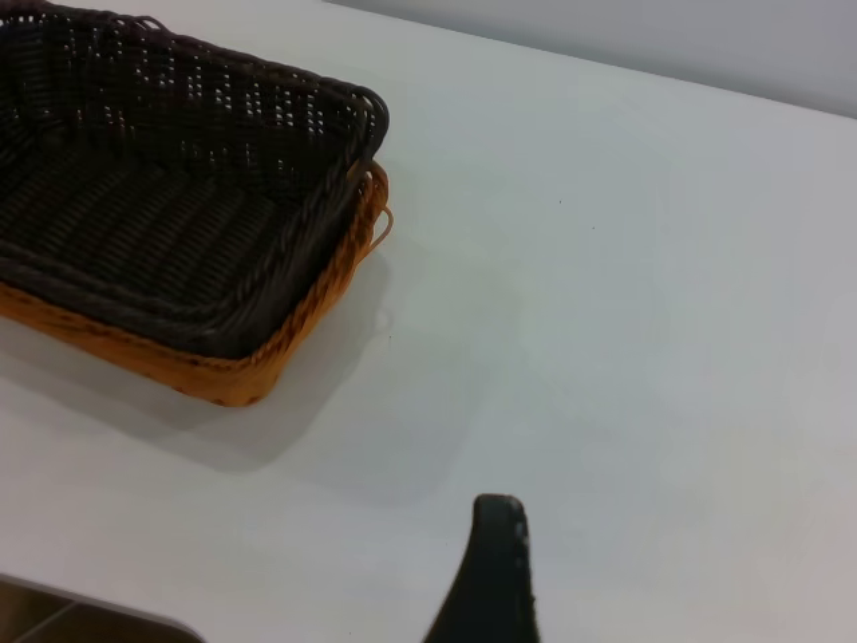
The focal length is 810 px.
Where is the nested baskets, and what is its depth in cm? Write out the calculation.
Pixel: (201, 227)
Opposite edges: (114, 364), (217, 47)
Size in pixels = √((217 - 114)² + (364 - 47)²) = 333 px
Actual size ≈ 21.4 cm
Depth = focal length × actual size / size in pixels = 810 × 21.4 / 333 = 52.1 cm
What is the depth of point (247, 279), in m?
0.424
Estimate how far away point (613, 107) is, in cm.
68.9
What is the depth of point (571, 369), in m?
0.540
